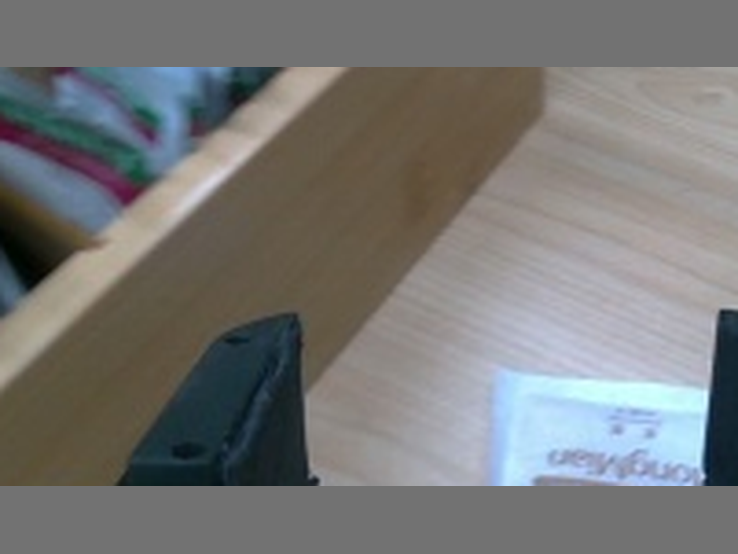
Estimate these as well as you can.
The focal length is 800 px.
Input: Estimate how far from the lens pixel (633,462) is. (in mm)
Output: 182
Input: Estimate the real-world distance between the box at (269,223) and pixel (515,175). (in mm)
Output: 102
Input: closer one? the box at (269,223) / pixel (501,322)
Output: box at (269,223)
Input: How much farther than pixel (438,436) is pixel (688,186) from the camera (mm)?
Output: 38
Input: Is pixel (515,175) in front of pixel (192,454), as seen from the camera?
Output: No
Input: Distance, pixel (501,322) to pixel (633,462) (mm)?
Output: 53
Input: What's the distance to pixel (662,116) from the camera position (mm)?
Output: 256
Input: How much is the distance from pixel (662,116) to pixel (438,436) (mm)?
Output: 135
